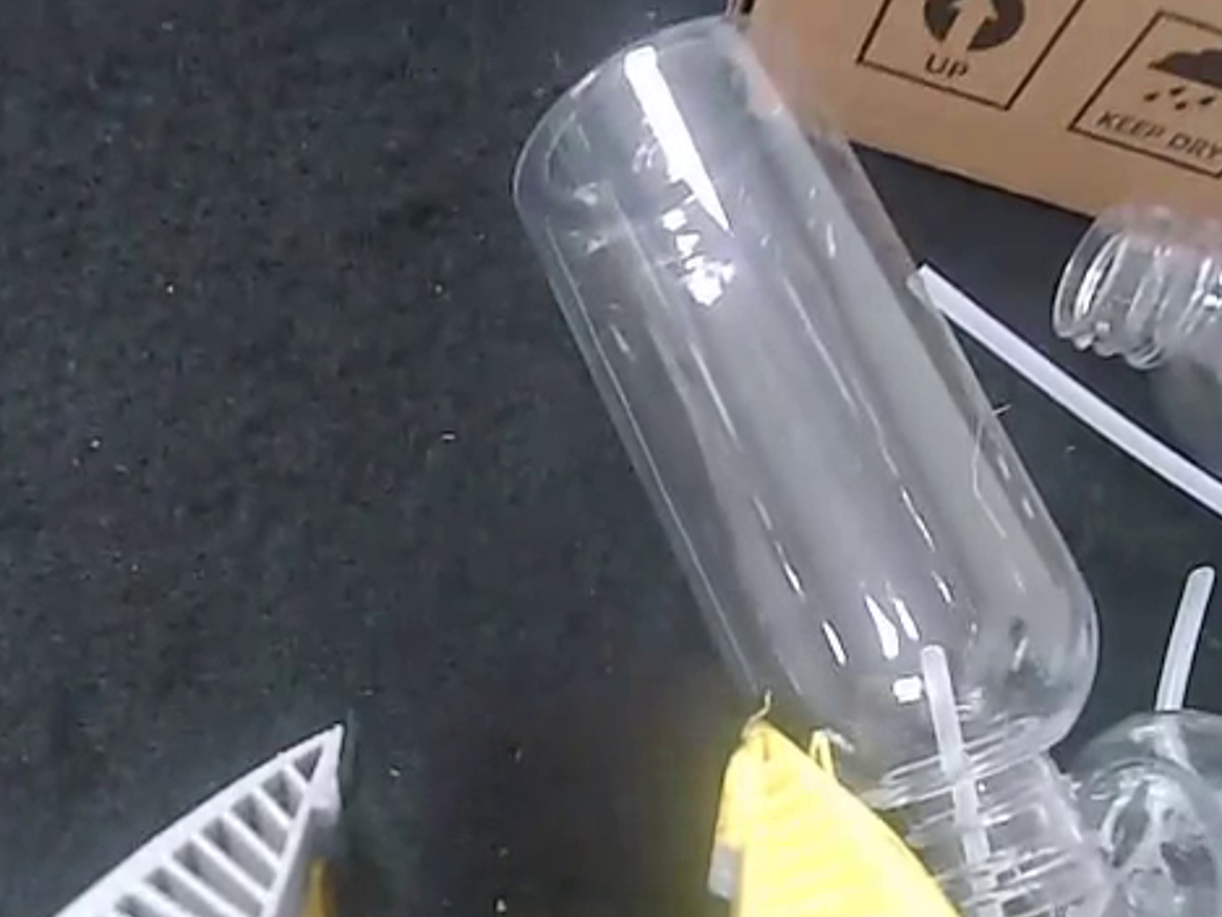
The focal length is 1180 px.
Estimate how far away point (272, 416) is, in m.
0.176
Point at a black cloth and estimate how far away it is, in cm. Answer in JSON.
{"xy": [144, 429], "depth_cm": 17.5}
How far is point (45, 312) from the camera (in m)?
0.181
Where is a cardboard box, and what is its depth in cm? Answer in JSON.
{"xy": [1071, 95], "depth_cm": 16.2}
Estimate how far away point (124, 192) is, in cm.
18.8
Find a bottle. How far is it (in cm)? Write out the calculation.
Location: (881, 570)
Opposite edges: (606, 63), (1056, 901)
Size in pixels = sqrt((1056 - 606)**2 + (901 - 63)**2) = 951 px
True size ~ 11.4 cm
Distance from the camera = focal length * true size / size in pixels = 1180 * 11.4 / 951 = 14.1 cm
